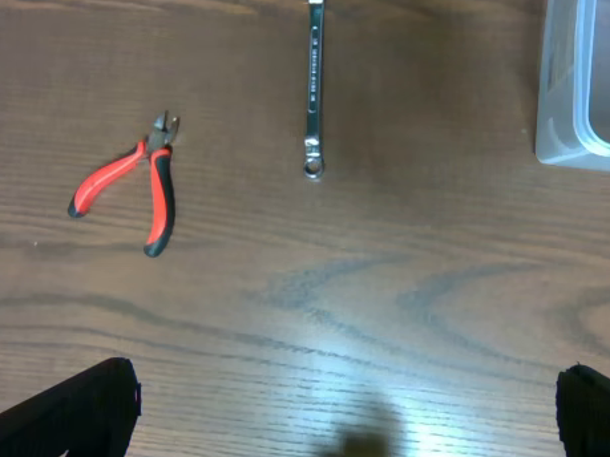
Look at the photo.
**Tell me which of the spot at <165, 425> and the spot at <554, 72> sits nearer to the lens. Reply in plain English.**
Of the spot at <165, 425> and the spot at <554, 72>, the lower depth value goes to the spot at <554, 72>.

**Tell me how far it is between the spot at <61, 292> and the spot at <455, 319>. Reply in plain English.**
Measured point to point, the spot at <61, 292> and the spot at <455, 319> are 30.7 cm apart.

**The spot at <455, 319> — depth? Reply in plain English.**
The distance between the lens and the spot at <455, 319> is 30.9 cm.

